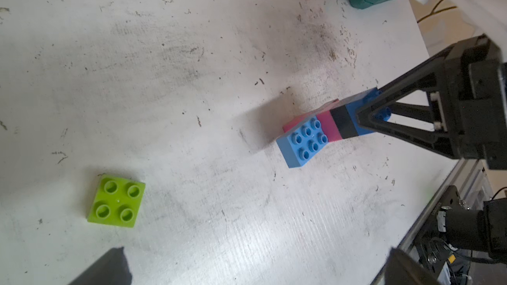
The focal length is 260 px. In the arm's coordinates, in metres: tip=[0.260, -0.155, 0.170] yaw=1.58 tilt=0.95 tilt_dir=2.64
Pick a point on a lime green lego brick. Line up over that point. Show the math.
Lime green lego brick: pixel (119, 195)
Where the gripper would land: (152, 233)
Gap right in the picture ≈ -0.032 m
Gap up in the picture ≈ 0.027 m
Picture right, in the arm's axes = (cos(yaw), sin(yaw)) = (cos(1.58), sin(1.58)) = (-0.009, 1.000)
Picture up, in the arm's axes = (-sin(yaw), cos(yaw)) = (-1.000, -0.009)
Move = gap right × picture right + gap up × picture up = -0.032 × (-0.009, 1.000) + 0.027 × (-1.000, -0.009) = (-0.027, -0.032) m
New position = tip + move = (0.260, -0.155) + (-0.027, -0.032) = (0.233, -0.187) m
Length of the move = √((-0.027)² + (-0.032)²) = 0.042 m
Lined up to begin with (within 0.02 m)? 0.042 ≥ 0.02, so no
